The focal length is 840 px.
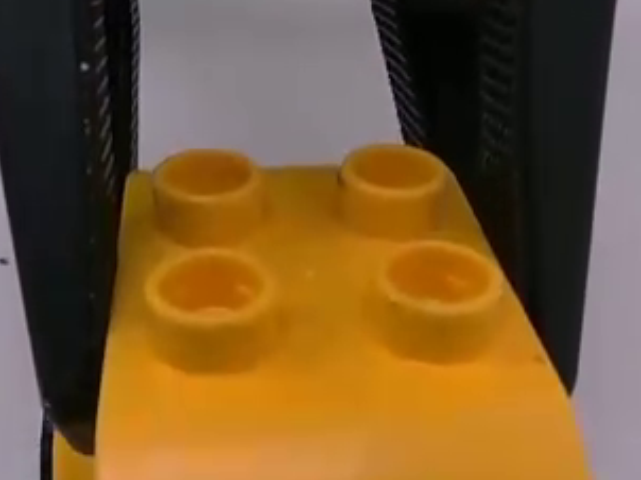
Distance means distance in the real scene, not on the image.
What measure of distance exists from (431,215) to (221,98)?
0.15m

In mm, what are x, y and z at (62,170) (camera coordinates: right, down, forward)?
(-19, -5, 63)

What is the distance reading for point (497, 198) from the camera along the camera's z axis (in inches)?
2.93

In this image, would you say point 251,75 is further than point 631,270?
Yes

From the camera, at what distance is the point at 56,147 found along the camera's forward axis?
63 millimetres

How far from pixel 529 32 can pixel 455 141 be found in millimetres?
29

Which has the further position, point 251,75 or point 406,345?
point 251,75

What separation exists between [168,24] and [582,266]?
0.21 metres

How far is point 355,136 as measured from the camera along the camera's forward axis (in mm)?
209

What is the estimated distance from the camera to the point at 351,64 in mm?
240

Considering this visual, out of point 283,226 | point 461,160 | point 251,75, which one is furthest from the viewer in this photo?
point 251,75

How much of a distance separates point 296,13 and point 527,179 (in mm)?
207

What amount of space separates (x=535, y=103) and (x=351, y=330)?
0.02 meters

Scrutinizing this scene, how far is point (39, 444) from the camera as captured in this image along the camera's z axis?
5.07 inches

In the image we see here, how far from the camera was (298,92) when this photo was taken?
0.739 feet

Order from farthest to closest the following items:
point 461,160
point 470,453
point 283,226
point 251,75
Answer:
1. point 251,75
2. point 461,160
3. point 283,226
4. point 470,453

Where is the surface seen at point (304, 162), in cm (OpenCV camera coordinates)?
(-0.4, -1.8, 19.9)

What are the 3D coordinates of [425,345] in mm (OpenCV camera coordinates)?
(7, 8, 59)

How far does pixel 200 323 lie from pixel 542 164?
3.1 centimetres

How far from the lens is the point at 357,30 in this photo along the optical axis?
257 mm

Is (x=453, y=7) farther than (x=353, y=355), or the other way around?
(x=453, y=7)

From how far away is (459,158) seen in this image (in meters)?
0.10

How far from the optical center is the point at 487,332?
0.198ft
